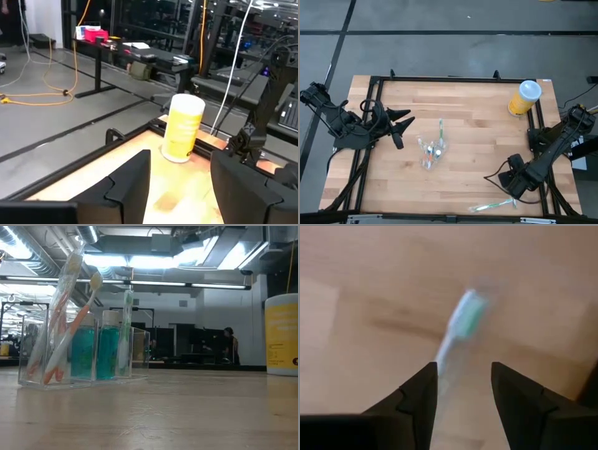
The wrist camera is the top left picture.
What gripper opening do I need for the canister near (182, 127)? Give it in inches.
4.0in.
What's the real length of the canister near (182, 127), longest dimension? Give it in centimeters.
23.7cm.
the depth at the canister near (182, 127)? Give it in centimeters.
67.9cm.
